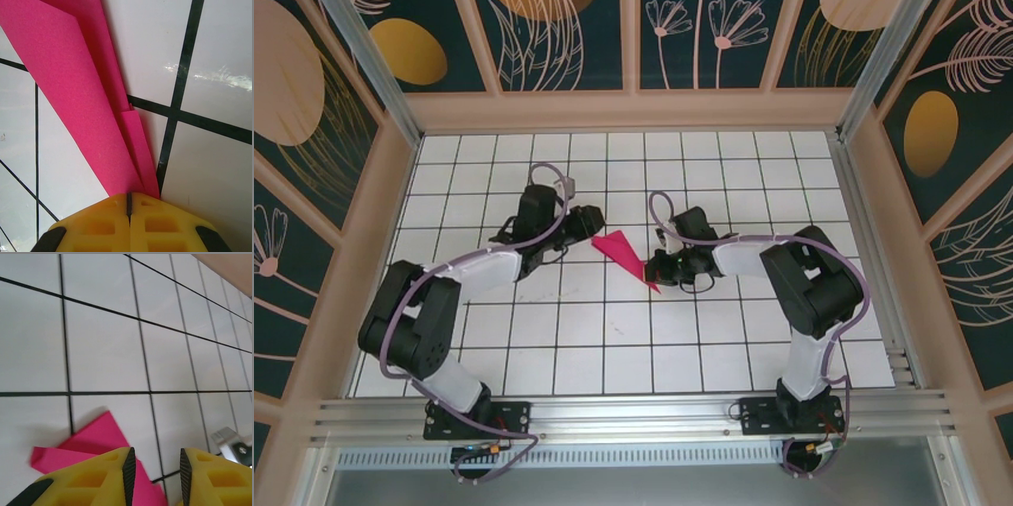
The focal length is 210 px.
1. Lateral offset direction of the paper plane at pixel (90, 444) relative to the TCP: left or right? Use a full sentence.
Relative to my fingers, the paper plane at pixel (90, 444) is on my left.
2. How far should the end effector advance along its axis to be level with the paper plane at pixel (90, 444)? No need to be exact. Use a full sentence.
The remaining forward travel before the fingers are even with the paper plane at pixel (90, 444) is 7 centimetres.
